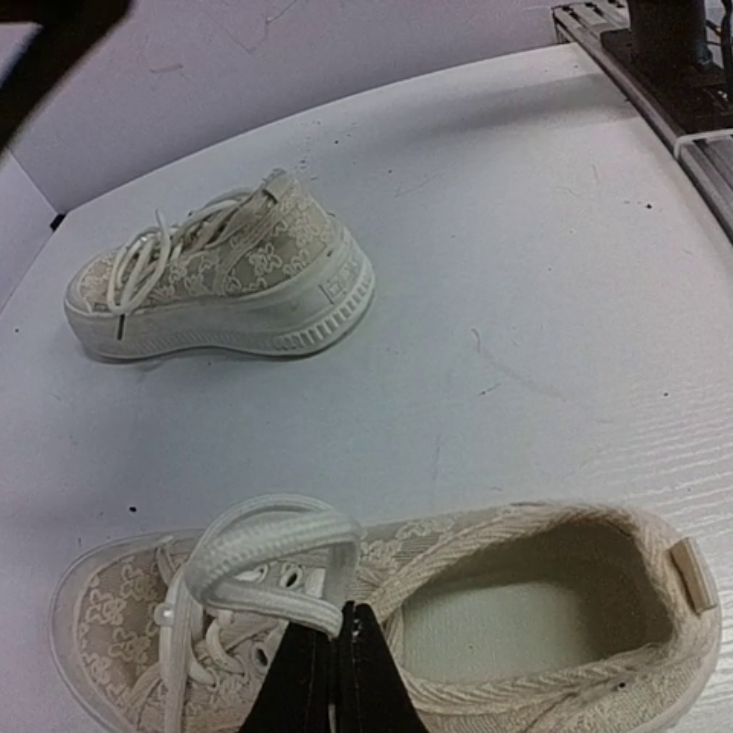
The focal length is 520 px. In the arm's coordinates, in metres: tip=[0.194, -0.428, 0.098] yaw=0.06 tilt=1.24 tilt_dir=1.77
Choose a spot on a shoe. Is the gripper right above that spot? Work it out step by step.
Shoe: pixel (261, 274)
Where the gripper would land: (442, 678)
Error right in the picture ≈ -0.056 m
Error up in the picture ≈ 0.181 m
Picture right, in the arm's axes = (cos(yaw), sin(yaw)) = (cos(0.06), sin(0.06)) = (0.998, 0.060)
Picture up, in the arm's axes = (-sin(yaw), cos(yaw)) = (-0.060, 0.998)
Move = error right × picture right + error up × picture up = -0.056 × (0.998, 0.060) + 0.181 × (-0.060, 0.998) = (-0.067, 0.177) m
New position = tip + move = (0.194, -0.428) + (-0.067, 0.177) = (0.127, -0.251) m
Length of the move = √((-0.067)² + 0.177²) = 0.189 m
Lined up (within 0.02 m)? 0.189 ≥ 0.02, so no
